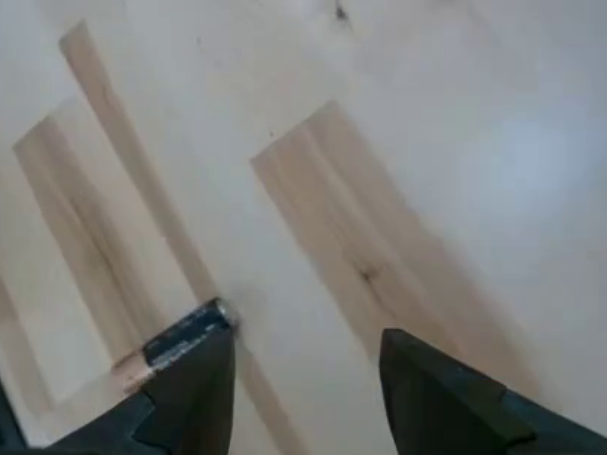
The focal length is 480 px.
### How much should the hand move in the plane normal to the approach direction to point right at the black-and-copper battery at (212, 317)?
Move 2.8 cm left and 2.1 cm down.

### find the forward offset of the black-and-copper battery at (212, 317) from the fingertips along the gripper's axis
Estimated 5.9 cm.

